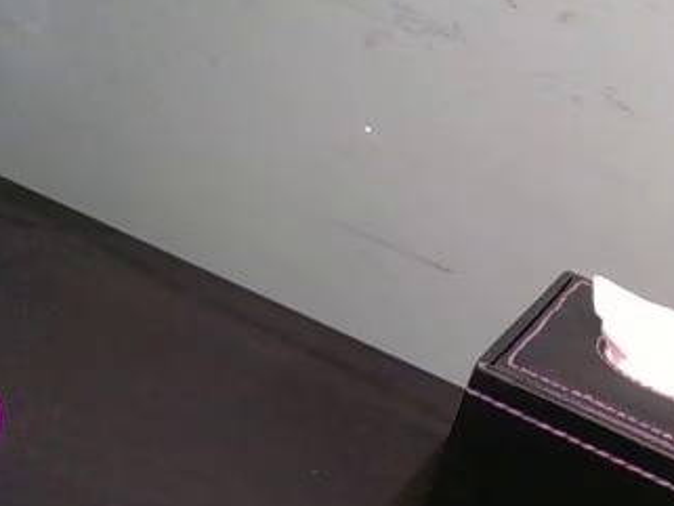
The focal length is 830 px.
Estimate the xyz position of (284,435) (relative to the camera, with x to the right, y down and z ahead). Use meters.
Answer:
(-0.023, 0.081, 0.370)

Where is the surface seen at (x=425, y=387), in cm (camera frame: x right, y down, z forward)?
(4.7, 7.1, 43.3)

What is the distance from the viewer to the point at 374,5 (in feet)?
2.24

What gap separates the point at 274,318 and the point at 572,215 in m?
0.29

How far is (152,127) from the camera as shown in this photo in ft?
2.67

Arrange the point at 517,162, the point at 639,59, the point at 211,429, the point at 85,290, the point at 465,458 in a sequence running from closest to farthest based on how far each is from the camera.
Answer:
the point at 465,458
the point at 211,429
the point at 85,290
the point at 639,59
the point at 517,162

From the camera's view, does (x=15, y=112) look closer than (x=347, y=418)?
No

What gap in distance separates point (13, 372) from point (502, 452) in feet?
0.71

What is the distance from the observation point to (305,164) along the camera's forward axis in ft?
2.44

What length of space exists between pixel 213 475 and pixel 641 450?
0.17 meters

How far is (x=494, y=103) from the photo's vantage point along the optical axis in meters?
0.65

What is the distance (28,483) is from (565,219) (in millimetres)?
456

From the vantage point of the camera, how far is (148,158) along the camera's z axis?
824 millimetres

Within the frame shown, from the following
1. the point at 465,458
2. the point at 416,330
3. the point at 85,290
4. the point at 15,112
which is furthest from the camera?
the point at 15,112

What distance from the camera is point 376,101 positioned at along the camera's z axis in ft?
2.29

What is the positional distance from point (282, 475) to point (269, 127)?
1.498ft

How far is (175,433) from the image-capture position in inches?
14.01

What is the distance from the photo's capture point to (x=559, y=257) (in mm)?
653

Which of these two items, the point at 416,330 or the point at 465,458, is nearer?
the point at 465,458

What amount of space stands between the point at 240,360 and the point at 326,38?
1.214 ft

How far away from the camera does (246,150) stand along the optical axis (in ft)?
2.53

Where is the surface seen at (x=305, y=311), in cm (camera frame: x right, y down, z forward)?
(-2.8, 5.6, 78.3)

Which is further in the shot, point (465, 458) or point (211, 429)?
point (211, 429)
